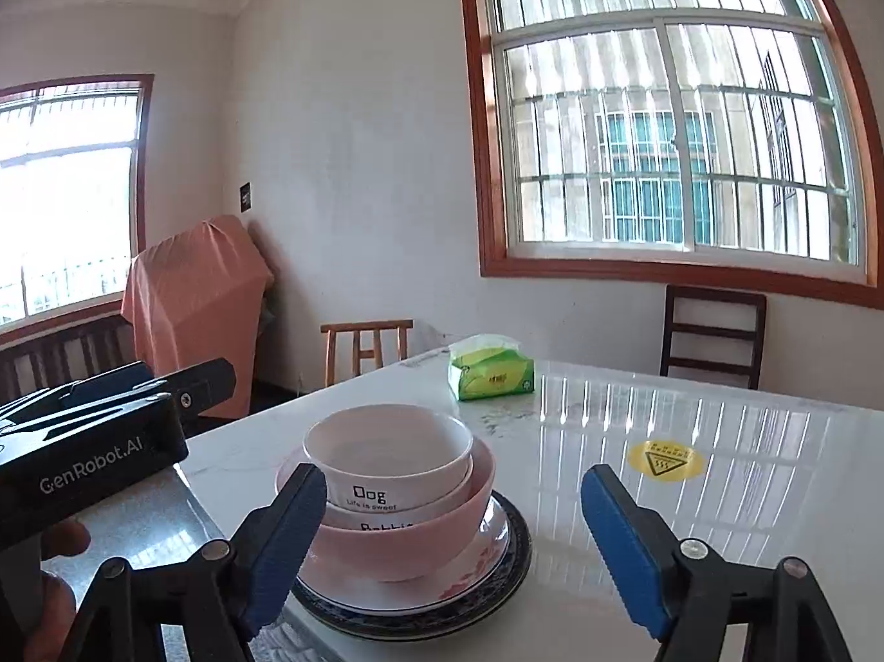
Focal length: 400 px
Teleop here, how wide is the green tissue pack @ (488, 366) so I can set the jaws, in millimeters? I'd put it at 142 mm.
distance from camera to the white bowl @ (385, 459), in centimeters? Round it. Close to 28 cm.
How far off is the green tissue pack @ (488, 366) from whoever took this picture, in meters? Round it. 0.65 m, roughly.
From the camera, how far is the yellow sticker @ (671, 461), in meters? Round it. Roughly 0.41 m from the viewpoint.
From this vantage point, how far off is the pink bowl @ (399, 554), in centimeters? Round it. Depth: 21 cm.
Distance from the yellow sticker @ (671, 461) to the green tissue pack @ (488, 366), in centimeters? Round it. It's about 33 cm.
